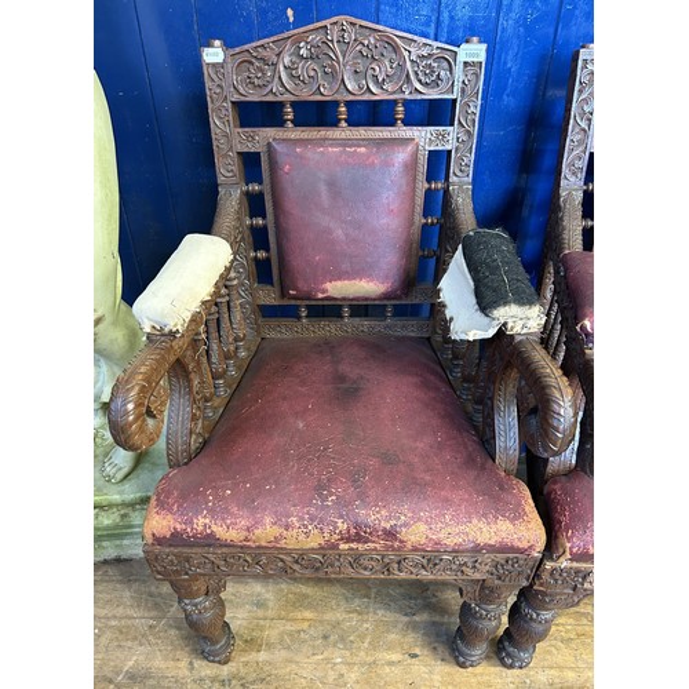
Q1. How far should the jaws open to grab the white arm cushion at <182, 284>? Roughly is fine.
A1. I'd say 85 millimetres.

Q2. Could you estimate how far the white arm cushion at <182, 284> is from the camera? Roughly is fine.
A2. It's roughly 1085 millimetres from the lens.

